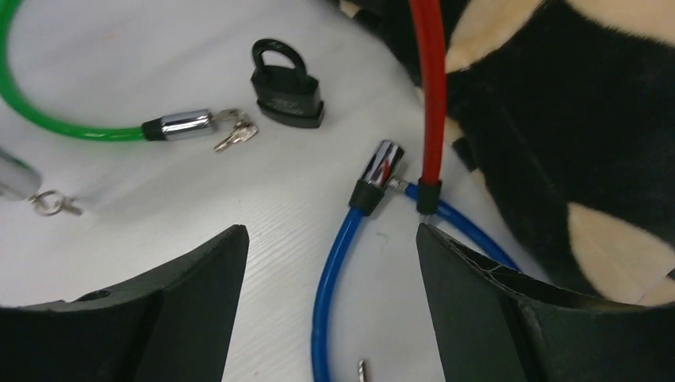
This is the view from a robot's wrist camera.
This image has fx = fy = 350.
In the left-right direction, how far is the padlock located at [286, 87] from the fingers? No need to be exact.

36mm to the left

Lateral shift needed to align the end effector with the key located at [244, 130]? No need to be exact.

78mm to the left

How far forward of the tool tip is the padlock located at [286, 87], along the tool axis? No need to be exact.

146mm

